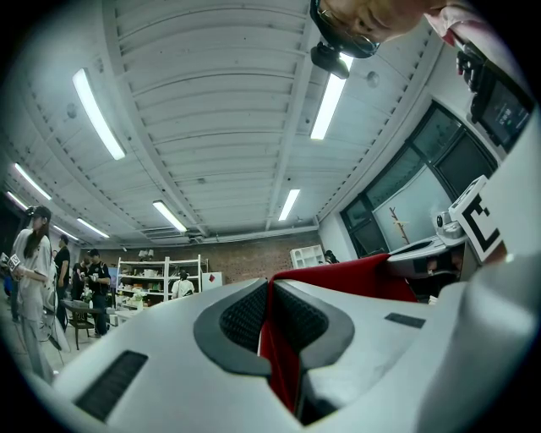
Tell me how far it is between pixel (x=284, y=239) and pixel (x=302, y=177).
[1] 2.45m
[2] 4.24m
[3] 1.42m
[1] 2.45m

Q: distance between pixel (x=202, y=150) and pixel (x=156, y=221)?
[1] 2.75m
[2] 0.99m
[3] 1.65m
[1] 2.75m

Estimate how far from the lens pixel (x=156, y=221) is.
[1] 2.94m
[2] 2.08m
[1] 2.94m

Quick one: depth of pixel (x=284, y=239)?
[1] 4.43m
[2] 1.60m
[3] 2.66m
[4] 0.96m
[1] 4.43m

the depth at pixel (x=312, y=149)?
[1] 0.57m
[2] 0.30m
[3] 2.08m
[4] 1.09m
[3] 2.08m

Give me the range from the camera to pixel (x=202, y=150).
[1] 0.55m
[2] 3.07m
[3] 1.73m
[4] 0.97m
[3] 1.73m

